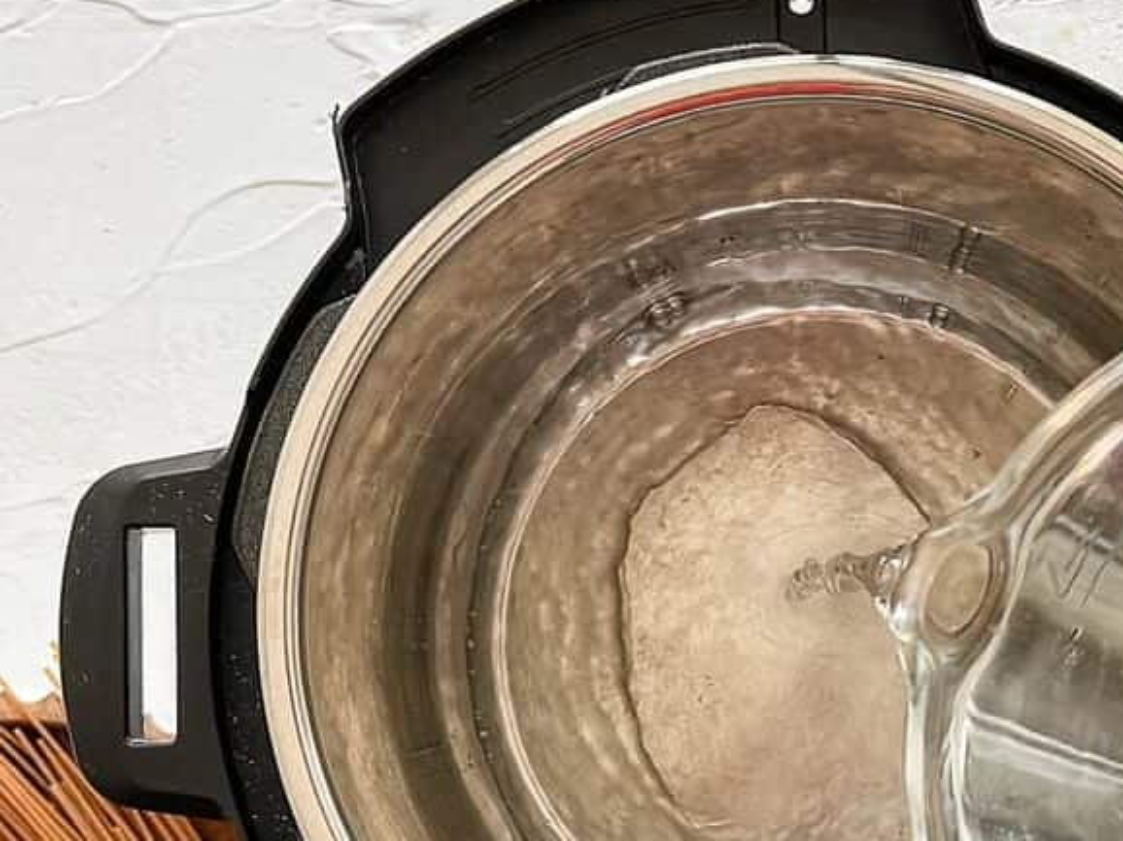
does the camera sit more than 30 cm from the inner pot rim Yes
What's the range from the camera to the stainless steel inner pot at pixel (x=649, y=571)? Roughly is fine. Around 68 cm
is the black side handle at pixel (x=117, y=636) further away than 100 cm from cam No
